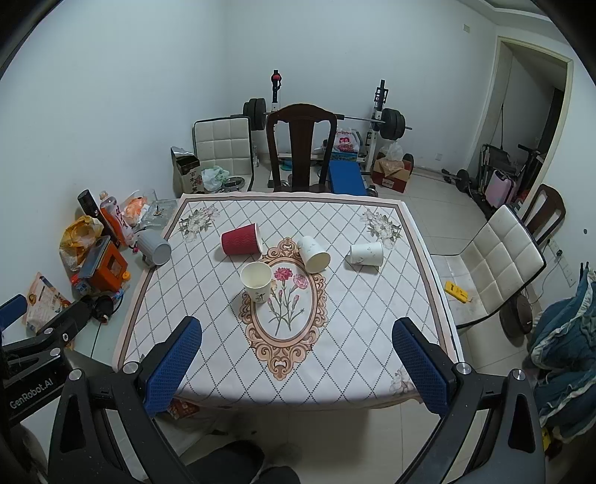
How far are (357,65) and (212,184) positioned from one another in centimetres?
180.0

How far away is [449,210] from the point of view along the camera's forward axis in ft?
6.712

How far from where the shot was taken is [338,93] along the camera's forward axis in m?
1.864

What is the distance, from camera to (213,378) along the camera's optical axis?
42.1 cm

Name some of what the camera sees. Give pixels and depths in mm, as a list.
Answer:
- red ribbed cup [240,240]: 601 mm
- white cup [256,279]: 520 mm
- grey mug [155,250]: 568 mm
- patterned tablecloth [209,298]: 555 mm
- dark wooden chair [301,148]: 1287 mm
- orange box [106,266]: 497 mm

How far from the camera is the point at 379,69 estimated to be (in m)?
1.611

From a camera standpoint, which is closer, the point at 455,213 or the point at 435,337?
the point at 435,337

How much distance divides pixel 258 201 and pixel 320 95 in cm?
178.9

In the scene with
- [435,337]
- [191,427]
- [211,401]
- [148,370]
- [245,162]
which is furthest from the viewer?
[245,162]

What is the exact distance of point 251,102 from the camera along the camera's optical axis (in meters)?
1.679

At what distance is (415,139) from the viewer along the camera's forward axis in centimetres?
218.0

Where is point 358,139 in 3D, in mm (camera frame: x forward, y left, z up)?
(2201, -668, 1217)

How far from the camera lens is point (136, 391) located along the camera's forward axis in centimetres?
5.7

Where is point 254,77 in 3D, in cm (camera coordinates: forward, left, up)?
(172.2, 40.5, 169.4)

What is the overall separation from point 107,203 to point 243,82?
1.942 m

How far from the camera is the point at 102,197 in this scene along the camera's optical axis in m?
0.515

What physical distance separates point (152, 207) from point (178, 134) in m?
0.652

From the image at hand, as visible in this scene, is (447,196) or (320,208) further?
(447,196)
